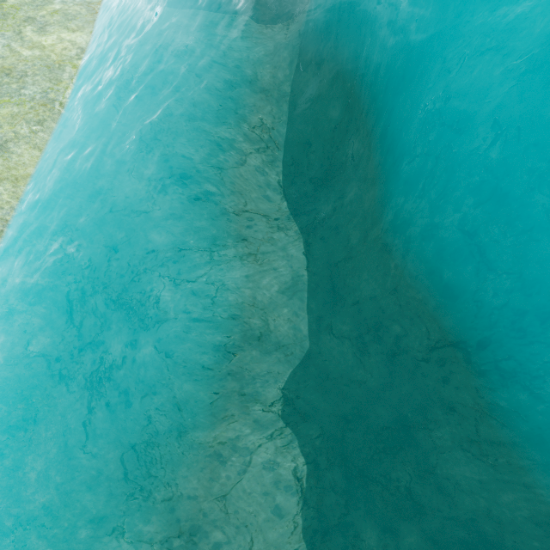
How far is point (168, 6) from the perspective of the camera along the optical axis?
1274 centimetres

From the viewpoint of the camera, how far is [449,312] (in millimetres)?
5738

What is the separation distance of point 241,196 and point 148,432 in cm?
851

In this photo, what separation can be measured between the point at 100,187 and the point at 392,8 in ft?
33.3

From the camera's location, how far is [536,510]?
199 inches

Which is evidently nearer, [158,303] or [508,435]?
[508,435]

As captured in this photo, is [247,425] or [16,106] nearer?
[247,425]

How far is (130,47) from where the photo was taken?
11188 mm

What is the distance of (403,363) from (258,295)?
4887 millimetres

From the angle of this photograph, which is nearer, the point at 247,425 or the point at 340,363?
the point at 247,425

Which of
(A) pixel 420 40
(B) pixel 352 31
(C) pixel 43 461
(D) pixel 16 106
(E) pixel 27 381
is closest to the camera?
(A) pixel 420 40

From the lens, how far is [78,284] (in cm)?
899

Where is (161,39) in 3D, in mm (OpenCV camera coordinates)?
(-4732, -9842, 11516)

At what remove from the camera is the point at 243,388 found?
8680 millimetres

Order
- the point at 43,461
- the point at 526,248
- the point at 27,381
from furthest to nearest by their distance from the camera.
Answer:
the point at 27,381 → the point at 43,461 → the point at 526,248

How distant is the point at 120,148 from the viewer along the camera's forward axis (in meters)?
10.0

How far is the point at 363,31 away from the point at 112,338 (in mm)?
12003

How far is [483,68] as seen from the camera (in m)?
4.48

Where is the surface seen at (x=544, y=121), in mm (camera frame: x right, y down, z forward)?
(3735, -2127, 3812)

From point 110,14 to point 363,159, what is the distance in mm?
12775

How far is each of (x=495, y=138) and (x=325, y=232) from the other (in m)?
6.17

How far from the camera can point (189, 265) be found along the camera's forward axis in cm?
866

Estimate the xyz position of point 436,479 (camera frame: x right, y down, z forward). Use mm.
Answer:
(4666, 5904, 7922)
